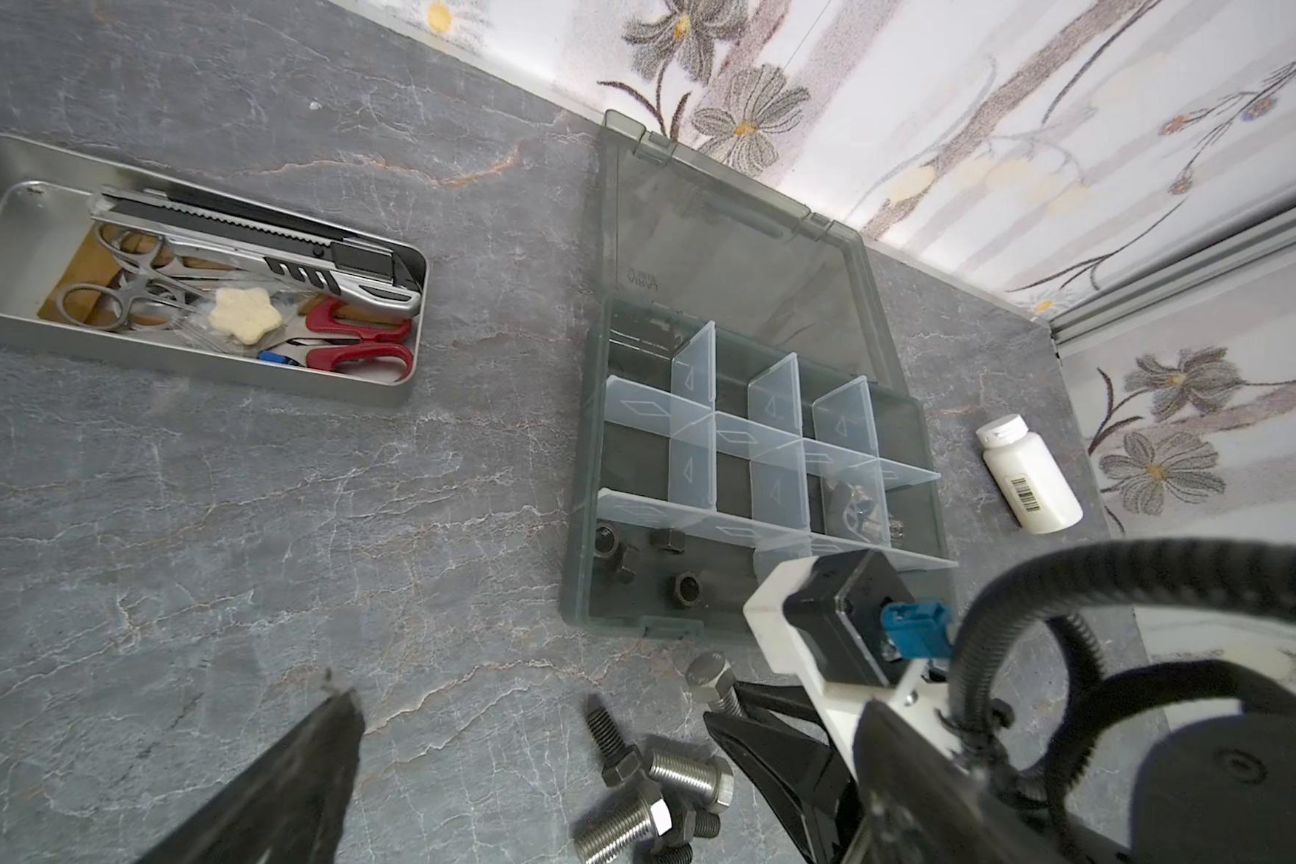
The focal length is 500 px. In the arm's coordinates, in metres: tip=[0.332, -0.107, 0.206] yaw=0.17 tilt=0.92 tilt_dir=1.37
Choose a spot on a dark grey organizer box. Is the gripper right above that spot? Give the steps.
Dark grey organizer box: at (734, 432)
Where the gripper would land: (444, 671)
Error right in the image ≈ 0.170 m
Error up in the image ≈ 0.137 m
Image right, in the arm's axes = (cos(yaw), sin(yaw)) = (cos(0.17), sin(0.17)) = (0.986, 0.169)
Image up, in the arm's axes = (-sin(yaw), cos(yaw)) = (-0.169, 0.986)
Move = error right · image right + error up · image up = 0.170 · (0.986, 0.169) + 0.137 · (-0.169, 0.986) = (0.144, 0.164) m
Goal = tip + move = (0.332, -0.107) + (0.144, 0.164) = (0.476, 0.057) m
Length of the move = √(0.144² + 0.164²) = 0.218 m
Lined up (within 0.02 m)? 0.218 ≥ 0.02, so no
